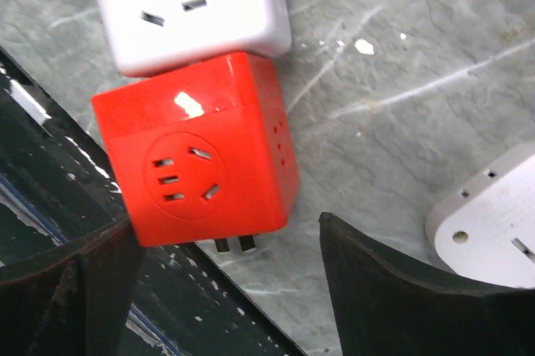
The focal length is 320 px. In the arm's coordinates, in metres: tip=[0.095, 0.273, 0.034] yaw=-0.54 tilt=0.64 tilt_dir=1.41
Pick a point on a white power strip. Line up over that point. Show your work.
White power strip: at (490, 225)
Where the gripper would land: (246, 198)
Offset right in the picture: about 0.109 m
Offset up in the picture: about 0.003 m
Picture right, in the arm's axes = (cos(yaw), sin(yaw)) = (cos(-0.54), sin(-0.54)) = (0.858, -0.514)
Picture up, in the arm's axes = (-sin(yaw), cos(yaw)) = (0.514, 0.858)
Move = offset right * picture right + offset up * picture up = 0.109 * (0.858, -0.514) + 0.003 * (0.514, 0.858) = (0.095, -0.053) m
Target = tip + move = (0.095, 0.273) + (0.095, -0.053) = (0.190, 0.220) m
Distance to move = sqrt(0.095^2 + (-0.053)^2) = 0.109 m
Already lined up (within 0.02 m)? 0.109 >= 0.02, so no
